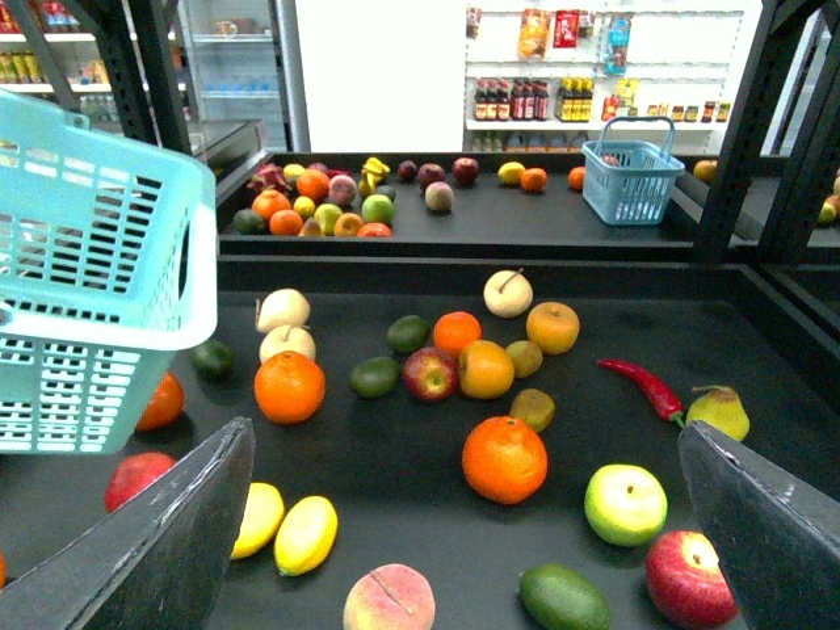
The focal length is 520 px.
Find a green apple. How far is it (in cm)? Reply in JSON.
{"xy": [628, 504], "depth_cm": 53.6}
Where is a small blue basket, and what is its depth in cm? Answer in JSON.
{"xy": [633, 179], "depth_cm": 144.8}
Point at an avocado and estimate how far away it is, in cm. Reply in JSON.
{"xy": [566, 597], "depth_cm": 46.0}
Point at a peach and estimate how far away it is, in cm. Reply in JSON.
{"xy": [389, 600], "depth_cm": 44.3}
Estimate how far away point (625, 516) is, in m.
0.532
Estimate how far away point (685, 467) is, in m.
0.098
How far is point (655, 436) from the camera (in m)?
0.706
